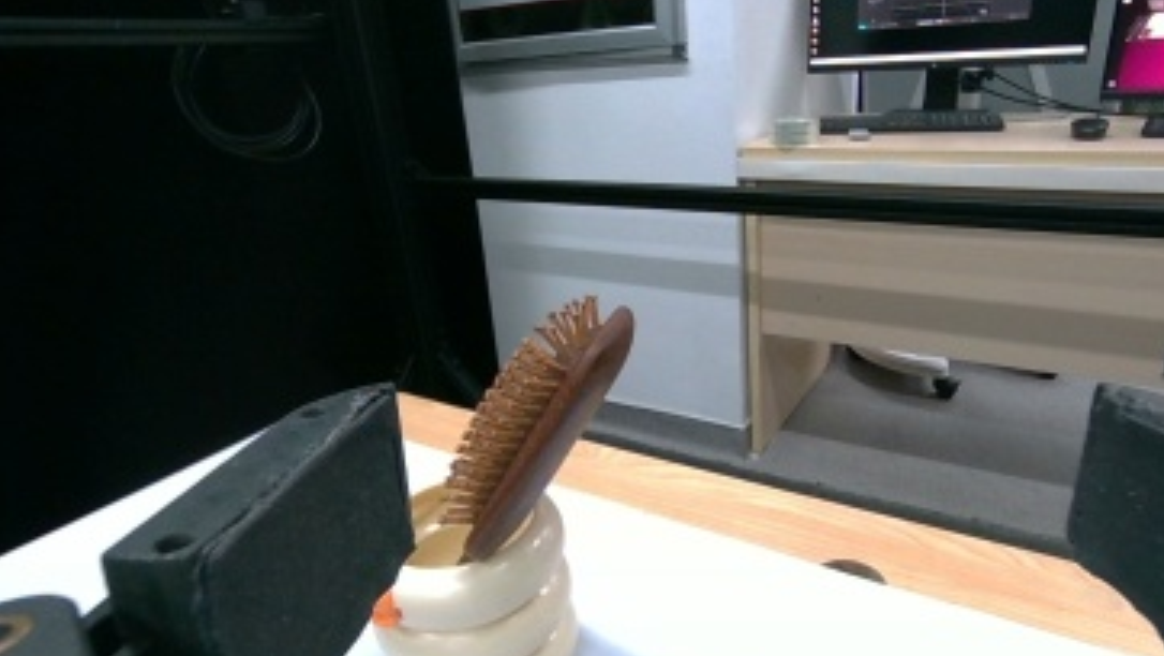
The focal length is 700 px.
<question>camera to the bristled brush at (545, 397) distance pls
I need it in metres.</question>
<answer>That's 0.282 metres.</answer>
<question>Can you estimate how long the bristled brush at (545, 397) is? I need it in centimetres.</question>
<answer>It's 10.9 centimetres long.</answer>
